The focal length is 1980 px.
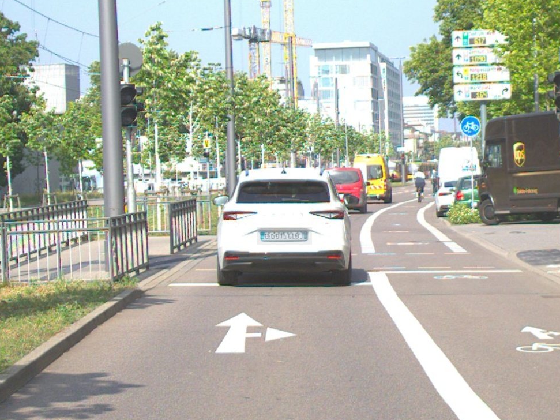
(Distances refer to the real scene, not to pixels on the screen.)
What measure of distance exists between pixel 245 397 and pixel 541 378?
254 centimetres

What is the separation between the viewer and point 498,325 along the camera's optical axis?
64.8 ft

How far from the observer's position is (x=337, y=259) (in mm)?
25776

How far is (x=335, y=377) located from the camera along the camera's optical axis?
1486 centimetres

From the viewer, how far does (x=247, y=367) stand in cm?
1570

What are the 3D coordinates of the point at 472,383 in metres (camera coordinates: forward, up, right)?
(14.35, -1.25, 1.40)

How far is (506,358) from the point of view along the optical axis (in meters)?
16.3

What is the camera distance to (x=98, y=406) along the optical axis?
42.6 ft

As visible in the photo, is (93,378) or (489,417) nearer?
(489,417)

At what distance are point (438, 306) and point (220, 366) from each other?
7.22 m

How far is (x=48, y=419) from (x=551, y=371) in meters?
4.61

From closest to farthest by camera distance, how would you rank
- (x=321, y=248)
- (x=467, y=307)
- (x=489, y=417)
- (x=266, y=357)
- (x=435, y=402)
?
1. (x=489, y=417)
2. (x=435, y=402)
3. (x=266, y=357)
4. (x=467, y=307)
5. (x=321, y=248)

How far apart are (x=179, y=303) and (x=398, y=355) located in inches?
270

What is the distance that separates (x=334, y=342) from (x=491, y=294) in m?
6.72

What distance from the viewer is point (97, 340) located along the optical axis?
18323 millimetres

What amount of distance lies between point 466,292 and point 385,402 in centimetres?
1143

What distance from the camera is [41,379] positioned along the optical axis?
14653mm

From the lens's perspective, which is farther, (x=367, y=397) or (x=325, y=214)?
(x=325, y=214)

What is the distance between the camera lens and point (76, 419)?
482 inches

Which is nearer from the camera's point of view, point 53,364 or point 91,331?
point 53,364

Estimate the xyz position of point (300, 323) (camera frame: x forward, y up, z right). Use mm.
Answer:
(19750, -1130, 210)

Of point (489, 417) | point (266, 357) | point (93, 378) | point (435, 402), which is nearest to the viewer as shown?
point (489, 417)

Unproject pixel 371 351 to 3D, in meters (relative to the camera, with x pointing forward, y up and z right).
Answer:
(17.03, -1.21, 0.78)
